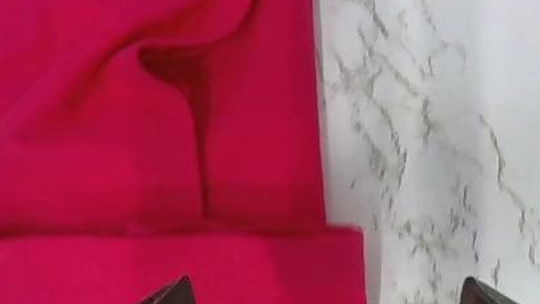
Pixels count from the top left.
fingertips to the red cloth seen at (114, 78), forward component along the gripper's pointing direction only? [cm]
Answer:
around 10 cm
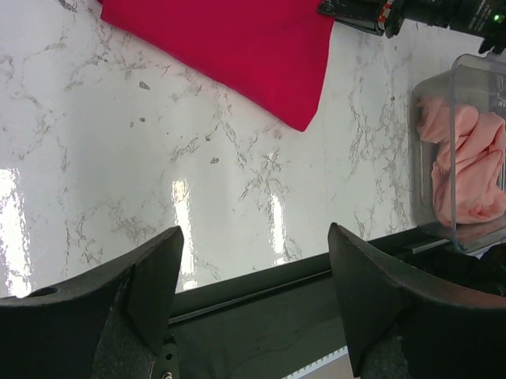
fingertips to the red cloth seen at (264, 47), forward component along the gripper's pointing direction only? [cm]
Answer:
around 28 cm
